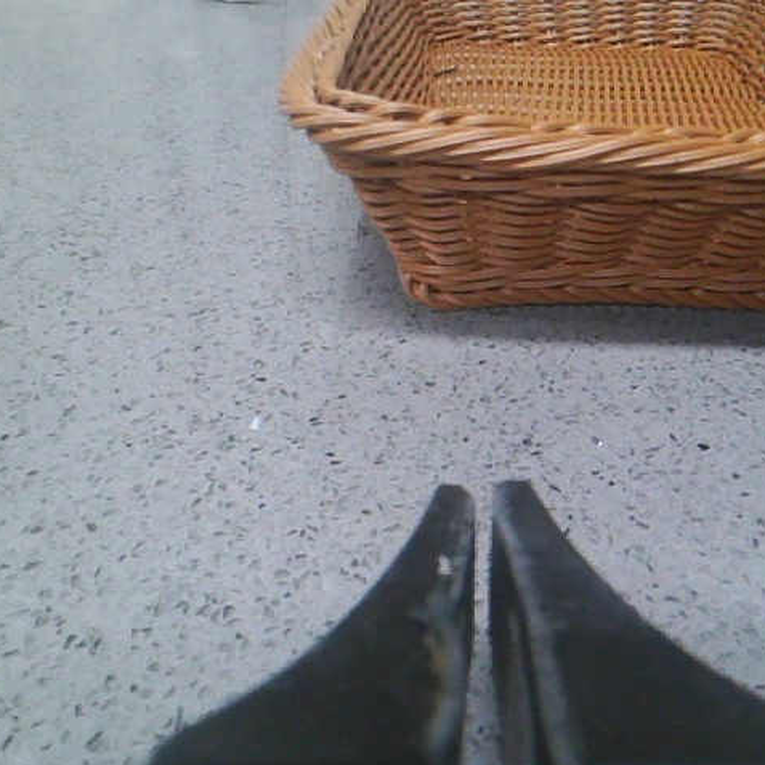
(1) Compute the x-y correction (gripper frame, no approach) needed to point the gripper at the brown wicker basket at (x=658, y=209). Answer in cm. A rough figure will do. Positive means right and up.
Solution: +5, +4
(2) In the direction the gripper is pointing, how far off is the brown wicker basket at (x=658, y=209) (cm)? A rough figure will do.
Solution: 10
